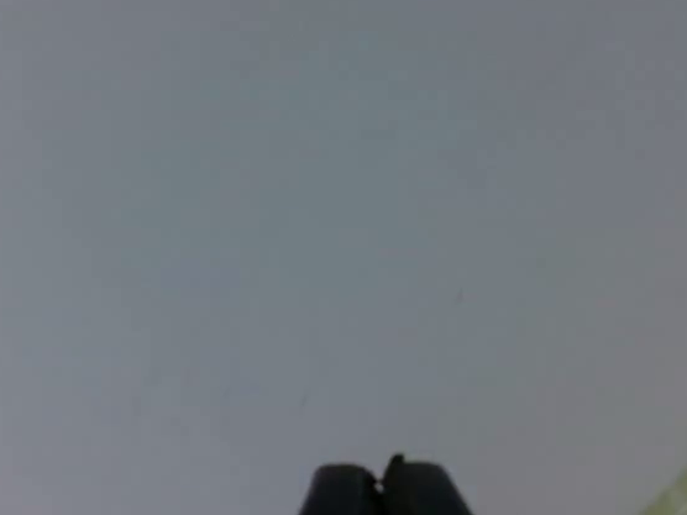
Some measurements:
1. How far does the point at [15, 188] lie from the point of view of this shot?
Depth: 54.1 centimetres.
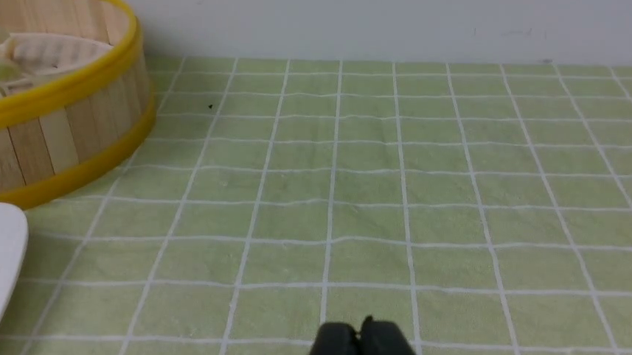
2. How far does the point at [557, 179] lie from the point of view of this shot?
Depth: 43.6 centimetres.
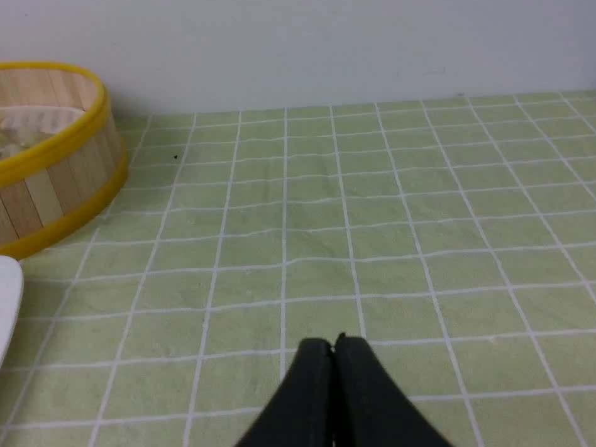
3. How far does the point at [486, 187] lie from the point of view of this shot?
Depth: 44.5 centimetres.
